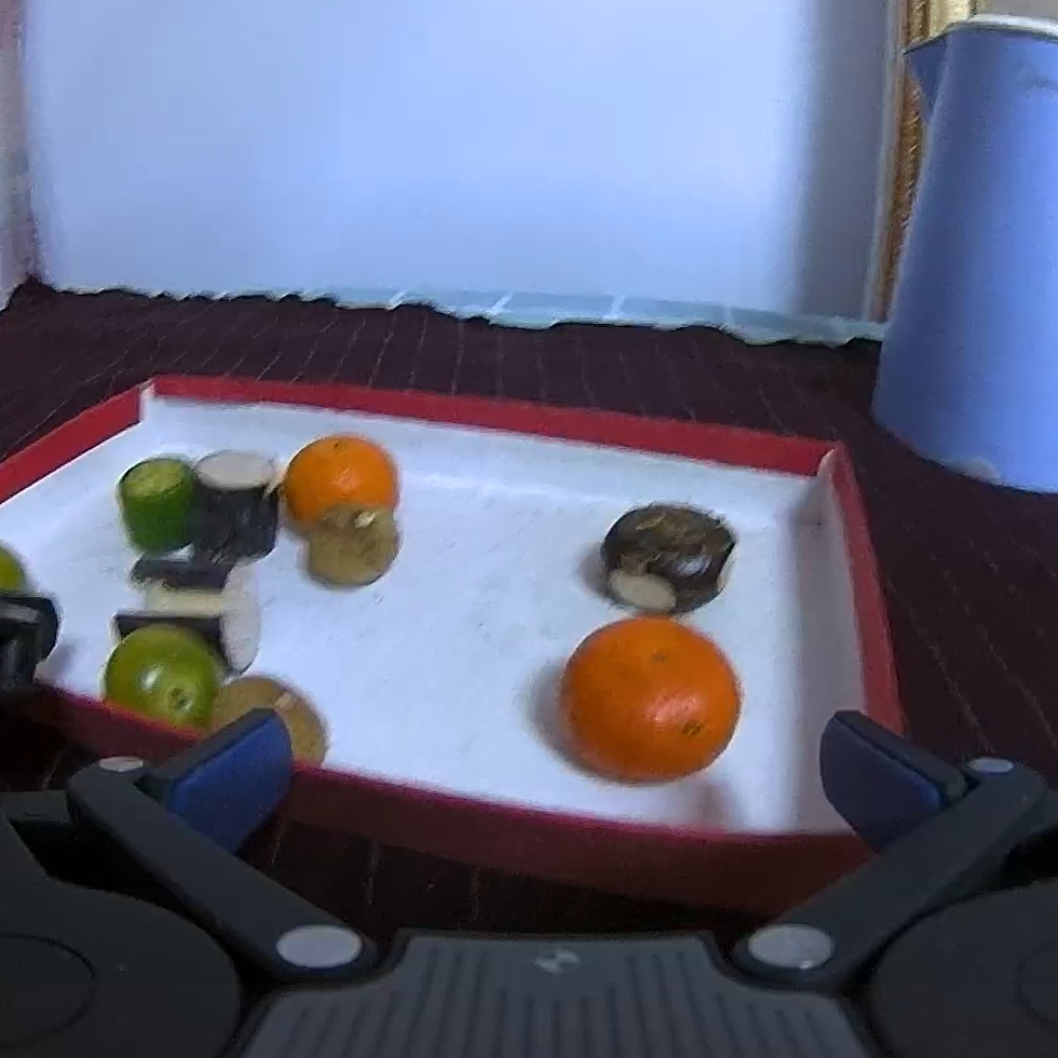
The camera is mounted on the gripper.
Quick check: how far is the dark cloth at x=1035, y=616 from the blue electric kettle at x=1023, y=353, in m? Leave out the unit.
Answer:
0.15
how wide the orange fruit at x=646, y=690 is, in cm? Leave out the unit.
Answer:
4
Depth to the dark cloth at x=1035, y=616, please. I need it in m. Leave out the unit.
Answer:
0.25
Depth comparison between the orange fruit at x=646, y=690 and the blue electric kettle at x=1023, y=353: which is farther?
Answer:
blue electric kettle
